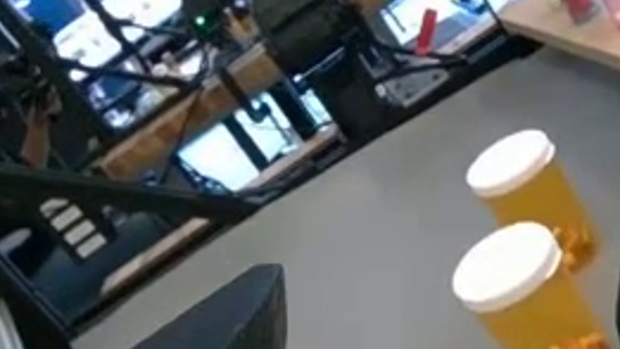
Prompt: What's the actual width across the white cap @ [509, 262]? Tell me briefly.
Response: Probably around 4.5 centimeters.

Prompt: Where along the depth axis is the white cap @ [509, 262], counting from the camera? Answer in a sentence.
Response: I'd estimate 31.4 centimeters.

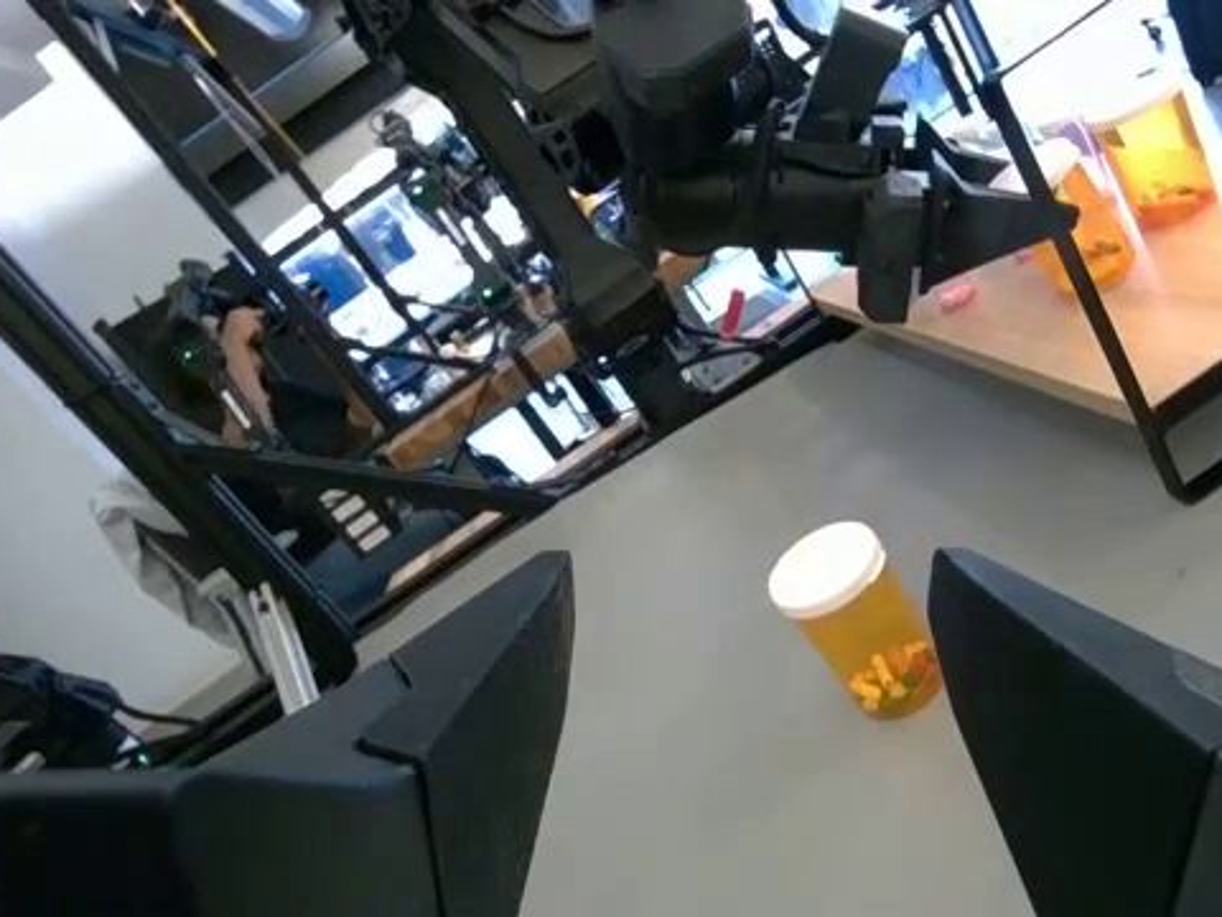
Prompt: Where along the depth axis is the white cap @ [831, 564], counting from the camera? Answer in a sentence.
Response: I'd estimate 31.2 centimeters.

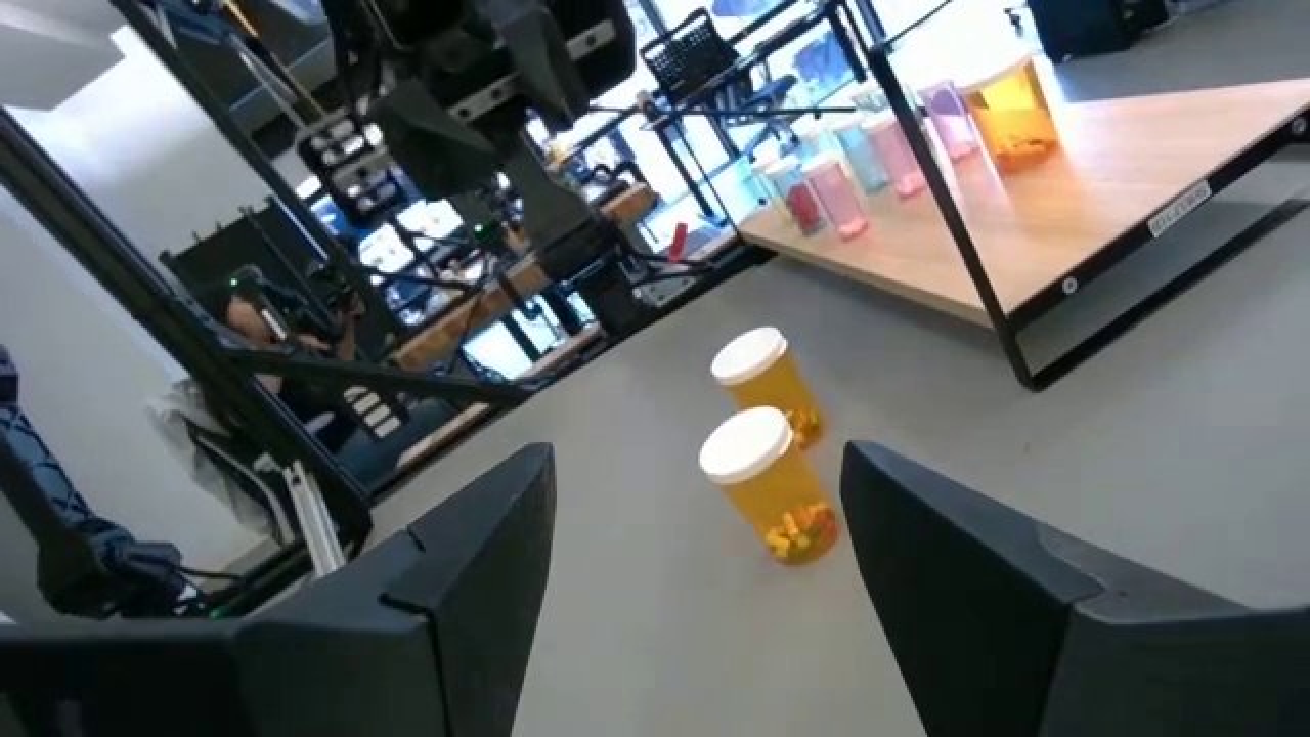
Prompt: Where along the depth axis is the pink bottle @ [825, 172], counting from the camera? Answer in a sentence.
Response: I'd estimate 50.4 centimeters.

